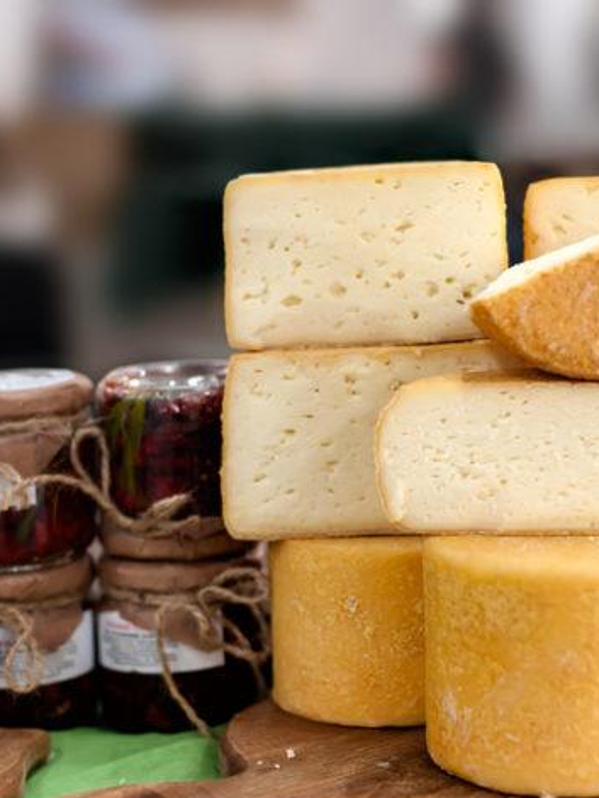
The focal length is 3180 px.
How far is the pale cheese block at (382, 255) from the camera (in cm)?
136.6
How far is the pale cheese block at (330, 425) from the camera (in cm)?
137.1
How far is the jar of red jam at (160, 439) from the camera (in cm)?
139.5
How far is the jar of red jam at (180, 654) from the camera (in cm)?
140.1
